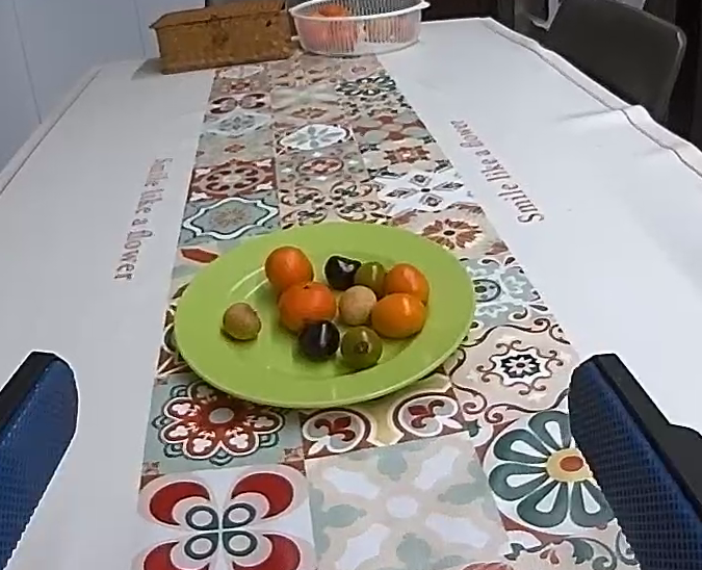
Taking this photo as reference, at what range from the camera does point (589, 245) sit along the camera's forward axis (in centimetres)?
53.5

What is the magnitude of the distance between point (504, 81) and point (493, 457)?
70.8 centimetres

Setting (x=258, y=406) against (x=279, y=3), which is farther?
(x=279, y=3)

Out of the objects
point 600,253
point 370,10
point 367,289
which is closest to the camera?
point 367,289

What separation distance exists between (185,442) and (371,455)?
11.7 cm

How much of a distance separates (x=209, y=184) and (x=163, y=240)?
122 mm

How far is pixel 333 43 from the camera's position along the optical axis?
1101mm

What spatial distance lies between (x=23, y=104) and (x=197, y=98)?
1.226m

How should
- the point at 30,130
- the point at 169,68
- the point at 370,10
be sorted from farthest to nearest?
the point at 30,130 > the point at 370,10 > the point at 169,68

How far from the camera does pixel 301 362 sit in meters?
0.441

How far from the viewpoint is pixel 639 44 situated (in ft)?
2.664

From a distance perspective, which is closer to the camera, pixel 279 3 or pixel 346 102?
pixel 346 102

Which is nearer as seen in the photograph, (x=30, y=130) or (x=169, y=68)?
(x=169, y=68)

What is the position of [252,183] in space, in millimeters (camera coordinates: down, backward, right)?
(-112, -699, -110)

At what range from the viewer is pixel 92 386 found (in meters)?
0.438

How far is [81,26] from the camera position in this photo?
6.194 ft

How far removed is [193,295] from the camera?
488 millimetres

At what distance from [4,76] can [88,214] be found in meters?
1.423

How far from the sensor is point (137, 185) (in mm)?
721

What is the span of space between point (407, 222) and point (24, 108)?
1763mm

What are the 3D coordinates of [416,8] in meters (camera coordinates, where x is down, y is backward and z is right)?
(-0.499, -1.087, 0.124)

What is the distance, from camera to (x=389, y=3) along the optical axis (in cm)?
122.1

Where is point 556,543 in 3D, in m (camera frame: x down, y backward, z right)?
(0.140, -0.309, 0.108)
